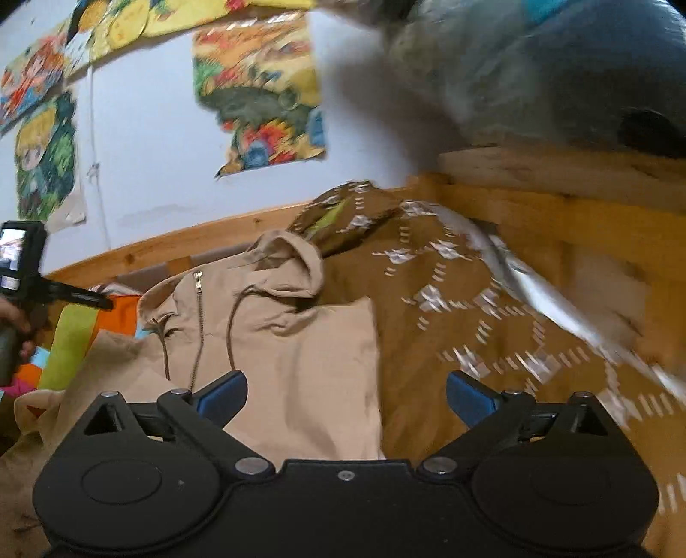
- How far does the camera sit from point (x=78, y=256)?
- Point (x=78, y=256) has a depth from the camera of 56.1 centimetres.
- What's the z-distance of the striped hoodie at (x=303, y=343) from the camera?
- I can't spot any striped hoodie.
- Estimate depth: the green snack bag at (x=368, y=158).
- There isn't a green snack bag in this view.
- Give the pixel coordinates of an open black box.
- I can't find the open black box in this picture.
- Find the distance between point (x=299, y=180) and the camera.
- The camera's distance to point (x=299, y=180) comes out to 62.2 centimetres.
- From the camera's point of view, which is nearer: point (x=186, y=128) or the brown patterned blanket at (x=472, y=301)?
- The nearer to the camera, of point (x=186, y=128) and the brown patterned blanket at (x=472, y=301), is the brown patterned blanket at (x=472, y=301).
